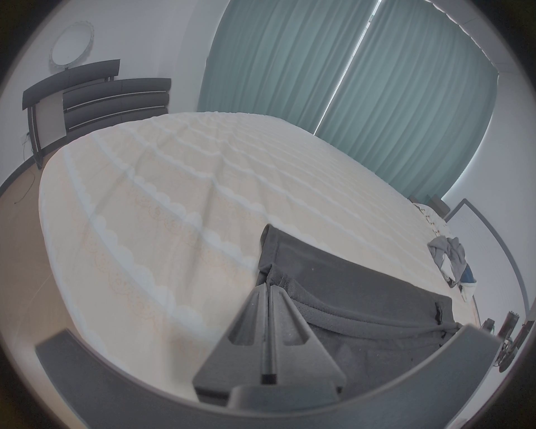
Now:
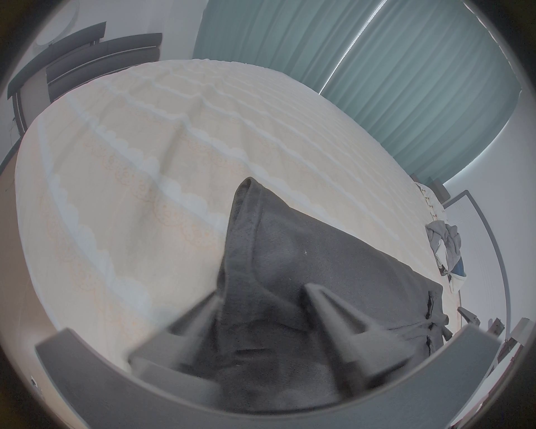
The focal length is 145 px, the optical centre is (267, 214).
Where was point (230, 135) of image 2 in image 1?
[249, 191]
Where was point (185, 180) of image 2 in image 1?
[222, 231]
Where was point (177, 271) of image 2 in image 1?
[225, 300]
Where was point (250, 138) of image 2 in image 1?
[265, 192]
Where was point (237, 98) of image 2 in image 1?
[248, 154]
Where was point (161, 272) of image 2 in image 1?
[213, 301]
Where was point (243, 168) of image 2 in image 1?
[263, 220]
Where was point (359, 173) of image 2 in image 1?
[356, 208]
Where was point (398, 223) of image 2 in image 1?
[398, 247]
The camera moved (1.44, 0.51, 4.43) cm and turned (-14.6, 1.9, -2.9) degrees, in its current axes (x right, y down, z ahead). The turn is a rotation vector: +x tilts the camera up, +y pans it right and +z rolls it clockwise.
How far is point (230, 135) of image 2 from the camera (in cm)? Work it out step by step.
Match in image 1: (249, 191)
Lens distortion: too large to triangulate
Depth by eye ≈ 16.6 cm
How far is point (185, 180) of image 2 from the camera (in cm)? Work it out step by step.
Match in image 1: (222, 231)
Lens distortion: too large to triangulate
Depth by eye ≈ 11.4 cm
